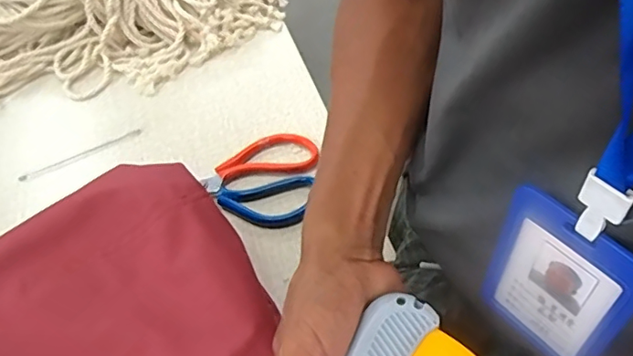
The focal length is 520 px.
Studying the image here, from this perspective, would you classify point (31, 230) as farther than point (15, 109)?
No

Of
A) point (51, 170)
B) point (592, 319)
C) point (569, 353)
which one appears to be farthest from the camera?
point (51, 170)

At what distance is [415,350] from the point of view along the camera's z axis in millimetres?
293

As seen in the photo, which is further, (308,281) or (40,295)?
(40,295)

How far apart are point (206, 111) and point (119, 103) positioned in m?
0.12

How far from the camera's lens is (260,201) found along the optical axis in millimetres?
534

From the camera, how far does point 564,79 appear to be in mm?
207

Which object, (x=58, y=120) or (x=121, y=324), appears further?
(x=58, y=120)

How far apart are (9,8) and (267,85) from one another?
32.6 cm

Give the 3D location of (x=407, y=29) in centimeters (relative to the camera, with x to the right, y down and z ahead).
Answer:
(6.2, -10.0, 34.0)

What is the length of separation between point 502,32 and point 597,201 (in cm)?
8.0

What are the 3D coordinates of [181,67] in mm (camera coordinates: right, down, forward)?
(-167, -140, 662)

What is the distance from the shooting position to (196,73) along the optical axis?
65.8 cm

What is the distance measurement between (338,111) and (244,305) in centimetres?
14.1

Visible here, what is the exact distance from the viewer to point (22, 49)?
0.70 metres

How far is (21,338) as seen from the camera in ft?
1.16

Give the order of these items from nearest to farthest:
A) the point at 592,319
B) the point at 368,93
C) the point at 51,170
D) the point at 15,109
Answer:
the point at 592,319 < the point at 368,93 < the point at 51,170 < the point at 15,109

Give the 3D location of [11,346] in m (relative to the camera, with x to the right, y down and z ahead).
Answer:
(-0.187, 0.103, 0.353)

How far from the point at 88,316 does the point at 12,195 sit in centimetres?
30.3

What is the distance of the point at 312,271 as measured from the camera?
30.2cm

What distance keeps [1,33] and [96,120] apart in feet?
0.62

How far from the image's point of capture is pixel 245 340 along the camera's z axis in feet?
1.12

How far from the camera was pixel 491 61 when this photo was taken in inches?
8.46
